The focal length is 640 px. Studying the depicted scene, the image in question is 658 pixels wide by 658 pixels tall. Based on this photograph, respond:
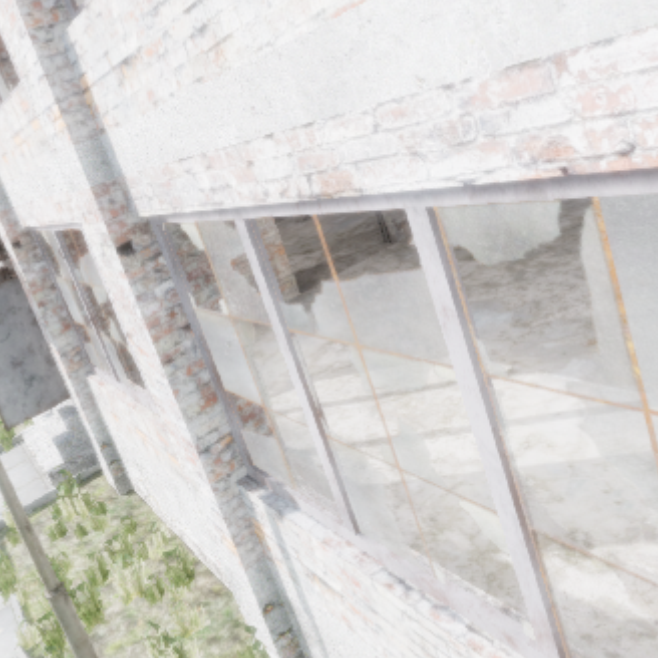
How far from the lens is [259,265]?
3.43 metres

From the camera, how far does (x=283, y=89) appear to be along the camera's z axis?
2373 millimetres

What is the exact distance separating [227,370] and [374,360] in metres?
3.44

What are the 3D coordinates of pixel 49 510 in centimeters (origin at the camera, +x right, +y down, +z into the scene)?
(-407, 261, 902)

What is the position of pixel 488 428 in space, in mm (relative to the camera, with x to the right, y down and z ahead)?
(566, 353, 2632)

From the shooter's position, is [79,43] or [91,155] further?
[91,155]

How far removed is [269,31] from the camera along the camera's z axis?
7.45 ft

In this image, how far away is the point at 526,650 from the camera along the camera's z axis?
10.4 ft

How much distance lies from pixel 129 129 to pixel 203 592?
5.18m

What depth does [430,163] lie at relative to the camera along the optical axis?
2025 millimetres

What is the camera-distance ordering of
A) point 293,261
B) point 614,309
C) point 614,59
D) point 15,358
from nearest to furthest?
point 614,59 < point 614,309 < point 15,358 < point 293,261

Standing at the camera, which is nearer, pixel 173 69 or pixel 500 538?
pixel 173 69

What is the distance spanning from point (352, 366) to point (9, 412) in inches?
213

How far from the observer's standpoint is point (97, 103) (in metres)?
3.86

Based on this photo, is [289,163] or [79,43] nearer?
[289,163]

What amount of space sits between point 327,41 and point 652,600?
12.1 ft

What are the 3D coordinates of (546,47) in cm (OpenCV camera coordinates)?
(50, -68, 158)

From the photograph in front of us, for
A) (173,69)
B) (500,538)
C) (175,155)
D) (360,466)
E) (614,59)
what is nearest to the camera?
(614,59)

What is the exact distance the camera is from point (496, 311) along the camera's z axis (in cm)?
841

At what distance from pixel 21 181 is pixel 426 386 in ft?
16.3

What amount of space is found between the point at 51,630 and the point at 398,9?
694cm

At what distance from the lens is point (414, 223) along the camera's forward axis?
239 centimetres

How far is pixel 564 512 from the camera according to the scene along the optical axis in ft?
16.5
